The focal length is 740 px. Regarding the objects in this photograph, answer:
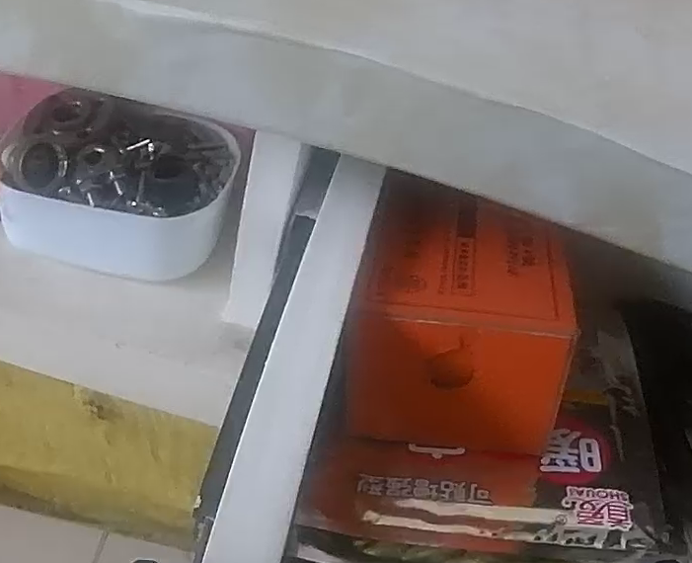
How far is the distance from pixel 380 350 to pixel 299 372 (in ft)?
0.139

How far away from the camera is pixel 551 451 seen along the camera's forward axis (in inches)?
9.50

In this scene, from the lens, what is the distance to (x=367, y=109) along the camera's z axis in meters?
0.200

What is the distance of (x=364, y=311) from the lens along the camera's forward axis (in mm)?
219

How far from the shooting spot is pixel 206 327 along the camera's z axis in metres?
0.307

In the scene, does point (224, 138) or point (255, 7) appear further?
point (224, 138)

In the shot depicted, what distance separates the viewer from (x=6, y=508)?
46.2 cm

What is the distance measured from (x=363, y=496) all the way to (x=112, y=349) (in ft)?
0.436

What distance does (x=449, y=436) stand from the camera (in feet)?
0.778

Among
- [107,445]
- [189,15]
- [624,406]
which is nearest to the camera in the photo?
[189,15]

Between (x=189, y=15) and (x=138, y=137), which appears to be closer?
(x=189, y=15)

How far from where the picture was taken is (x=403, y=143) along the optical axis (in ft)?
0.671

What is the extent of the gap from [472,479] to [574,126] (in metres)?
0.117

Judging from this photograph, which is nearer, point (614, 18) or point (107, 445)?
point (614, 18)

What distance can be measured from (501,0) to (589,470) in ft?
0.549

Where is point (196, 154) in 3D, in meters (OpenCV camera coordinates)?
(-0.066, -0.057, 0.318)

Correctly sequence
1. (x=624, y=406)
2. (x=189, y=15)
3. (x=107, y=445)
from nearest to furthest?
(x=189, y=15) < (x=624, y=406) < (x=107, y=445)

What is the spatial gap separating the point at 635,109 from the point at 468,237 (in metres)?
0.071

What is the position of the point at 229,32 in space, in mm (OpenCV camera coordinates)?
(-32, -68, 190)

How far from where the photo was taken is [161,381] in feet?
0.990

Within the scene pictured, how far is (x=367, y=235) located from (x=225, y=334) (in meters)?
0.102

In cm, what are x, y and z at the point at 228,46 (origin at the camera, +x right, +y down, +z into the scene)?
(-3.2, -6.5, 19.3)

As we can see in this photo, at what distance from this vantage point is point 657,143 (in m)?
0.198
